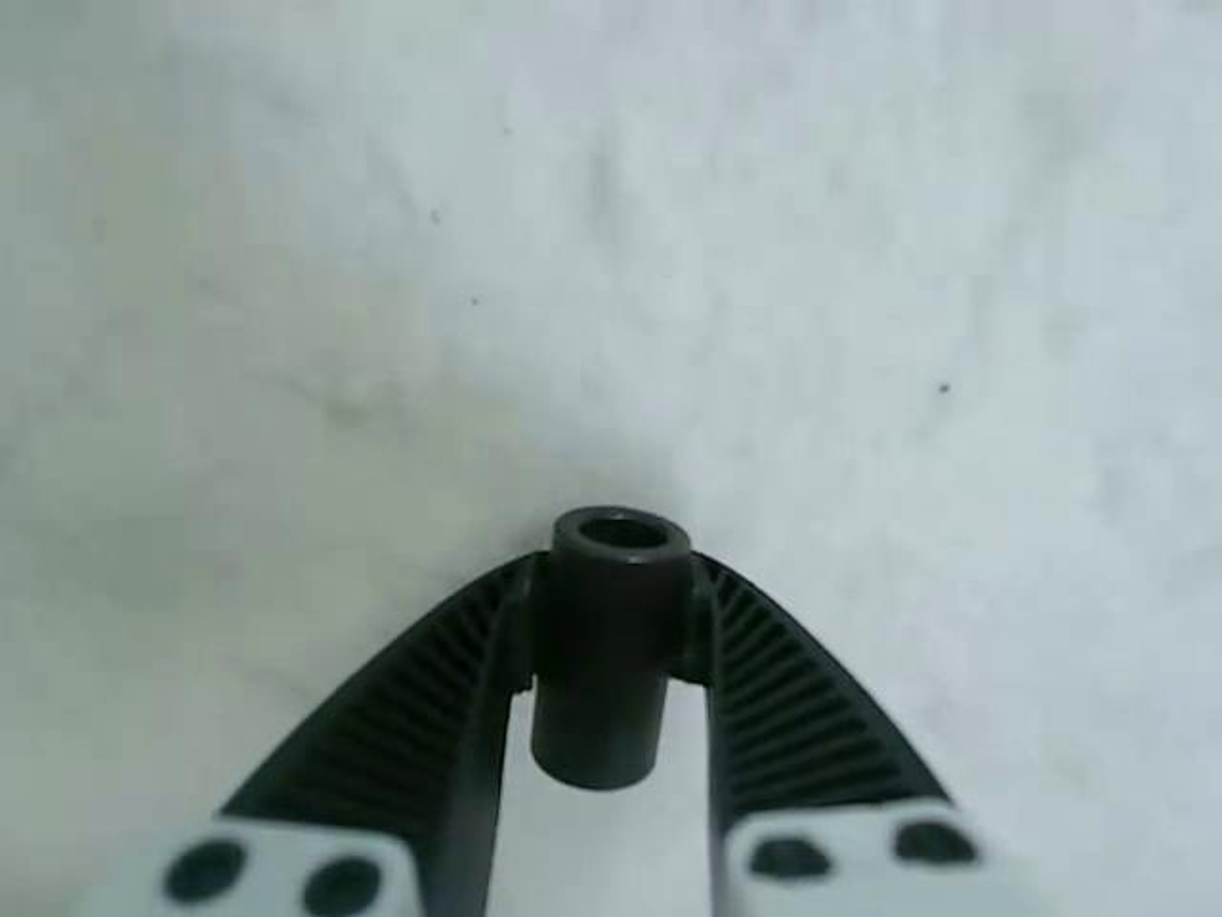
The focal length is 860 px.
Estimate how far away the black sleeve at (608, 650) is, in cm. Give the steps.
Real size ≈ 3.8 cm
Edge pixels: (582, 788), (636, 510)
Apparent size = √((636 − 582)² + (788 − 510)²) = 283 px
Distance = focal length × real size ÷ apparent size = 860 × 3.8 ÷ 283 = 11.5 cm
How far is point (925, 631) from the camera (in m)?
0.132
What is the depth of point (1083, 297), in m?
0.119
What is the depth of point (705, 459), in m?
0.124
